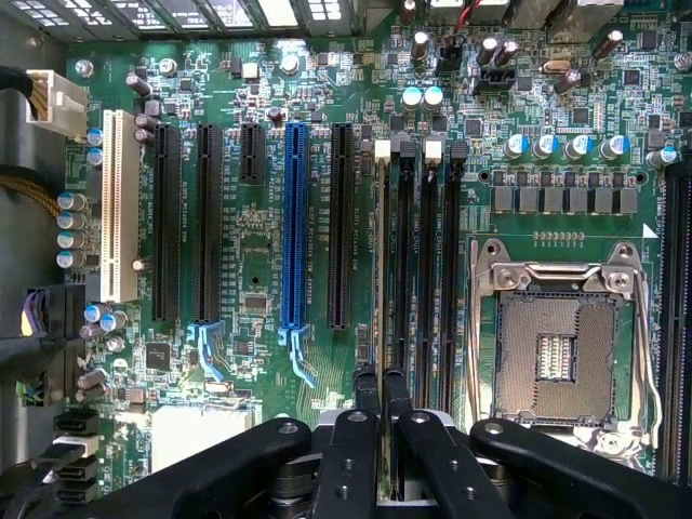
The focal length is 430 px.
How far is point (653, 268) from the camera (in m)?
0.183
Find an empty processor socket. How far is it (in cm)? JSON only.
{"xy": [561, 357], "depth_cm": 18.6}
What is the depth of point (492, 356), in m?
0.188
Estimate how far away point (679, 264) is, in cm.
17.9
